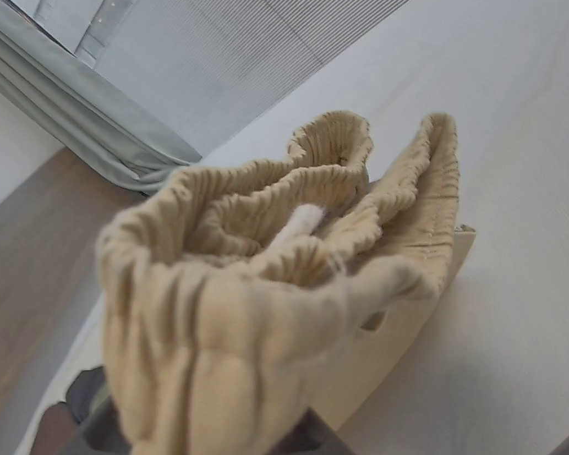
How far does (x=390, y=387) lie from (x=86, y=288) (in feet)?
3.143

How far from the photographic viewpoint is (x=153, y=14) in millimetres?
794

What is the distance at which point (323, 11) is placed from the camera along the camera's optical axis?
0.824 m

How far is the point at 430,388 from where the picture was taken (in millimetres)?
181

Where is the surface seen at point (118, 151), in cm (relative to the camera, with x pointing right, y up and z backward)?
(-64.1, 29.7, -95.8)

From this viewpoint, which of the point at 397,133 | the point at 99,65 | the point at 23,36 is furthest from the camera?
the point at 99,65

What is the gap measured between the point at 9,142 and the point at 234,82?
0.965 m

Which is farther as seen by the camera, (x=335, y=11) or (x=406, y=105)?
(x=335, y=11)

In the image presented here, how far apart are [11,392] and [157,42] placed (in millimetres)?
1269

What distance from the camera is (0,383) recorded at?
47.1cm

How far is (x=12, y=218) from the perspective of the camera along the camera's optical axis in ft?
2.169

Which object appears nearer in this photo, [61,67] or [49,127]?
[61,67]

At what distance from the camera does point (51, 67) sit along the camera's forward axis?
713 millimetres

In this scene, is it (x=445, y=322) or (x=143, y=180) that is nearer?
(x=445, y=322)

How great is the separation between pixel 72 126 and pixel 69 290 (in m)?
0.636

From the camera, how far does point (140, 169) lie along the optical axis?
3.393ft

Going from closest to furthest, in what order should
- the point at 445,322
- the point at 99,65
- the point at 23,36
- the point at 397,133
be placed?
the point at 445,322 < the point at 397,133 < the point at 23,36 < the point at 99,65

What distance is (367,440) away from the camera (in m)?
0.180

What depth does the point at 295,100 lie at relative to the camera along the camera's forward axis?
2.560ft

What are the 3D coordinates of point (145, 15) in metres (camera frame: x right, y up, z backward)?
(-0.471, 0.789, -0.793)

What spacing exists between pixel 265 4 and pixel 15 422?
1.499 metres

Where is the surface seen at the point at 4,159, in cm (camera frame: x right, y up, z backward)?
(-105.1, 24.5, -72.3)

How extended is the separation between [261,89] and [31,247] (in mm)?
994
